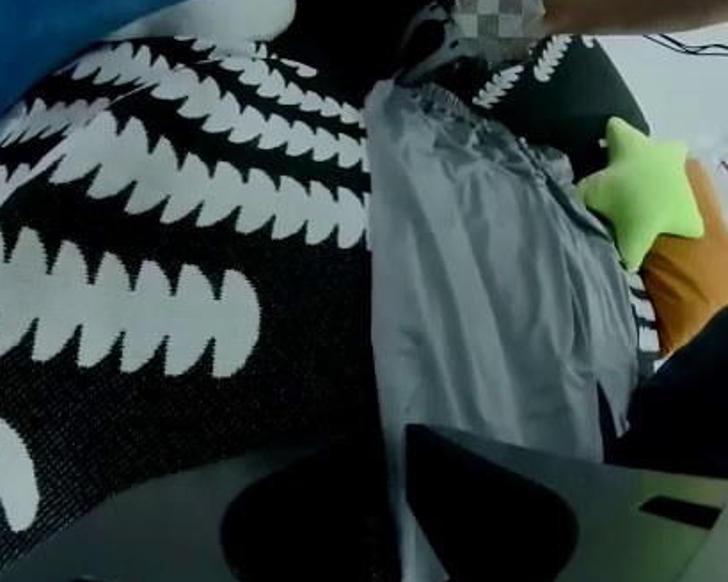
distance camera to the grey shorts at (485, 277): 19.8cm
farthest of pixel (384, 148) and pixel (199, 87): pixel (384, 148)
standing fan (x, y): not visible
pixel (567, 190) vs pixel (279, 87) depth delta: 17.9cm
